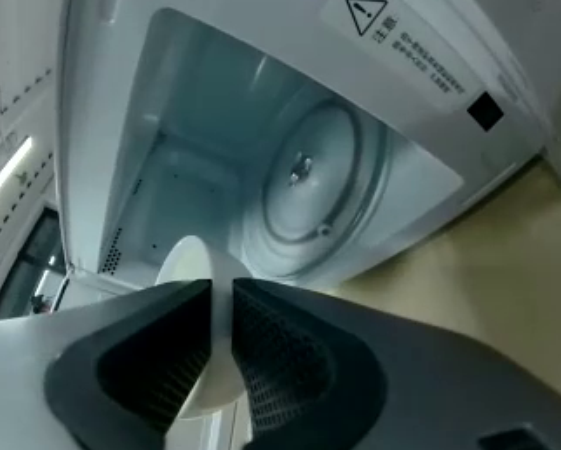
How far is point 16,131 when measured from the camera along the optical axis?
2092mm

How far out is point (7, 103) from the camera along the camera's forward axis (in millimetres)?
1752

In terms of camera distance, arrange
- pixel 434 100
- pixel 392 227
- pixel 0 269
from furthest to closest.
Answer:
pixel 0 269 > pixel 392 227 > pixel 434 100

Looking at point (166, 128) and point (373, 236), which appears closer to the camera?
point (373, 236)

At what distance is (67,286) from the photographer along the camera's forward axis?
0.232 m

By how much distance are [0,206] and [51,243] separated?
1.047 m

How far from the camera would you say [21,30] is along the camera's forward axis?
1359mm

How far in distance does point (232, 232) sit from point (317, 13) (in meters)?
0.350

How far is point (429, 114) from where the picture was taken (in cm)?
10.1

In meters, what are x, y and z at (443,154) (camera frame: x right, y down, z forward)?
(0.082, -0.030, 0.124)

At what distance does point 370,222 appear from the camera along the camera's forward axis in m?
0.208

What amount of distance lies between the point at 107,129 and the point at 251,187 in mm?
324

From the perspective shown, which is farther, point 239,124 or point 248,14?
point 239,124

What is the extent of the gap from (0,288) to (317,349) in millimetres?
4800

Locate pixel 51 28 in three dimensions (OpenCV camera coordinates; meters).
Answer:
(-2.689, -2.197, 1.801)

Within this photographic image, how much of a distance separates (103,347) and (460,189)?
0.183m

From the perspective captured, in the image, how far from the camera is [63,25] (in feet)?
0.177

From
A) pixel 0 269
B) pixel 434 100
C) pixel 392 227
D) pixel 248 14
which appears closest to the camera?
pixel 248 14

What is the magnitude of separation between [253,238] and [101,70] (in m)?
0.301

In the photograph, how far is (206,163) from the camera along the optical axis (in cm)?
42.9

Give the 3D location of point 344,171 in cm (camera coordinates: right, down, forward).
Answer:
(6.0, -4.7, 24.5)

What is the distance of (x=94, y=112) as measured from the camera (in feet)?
0.286
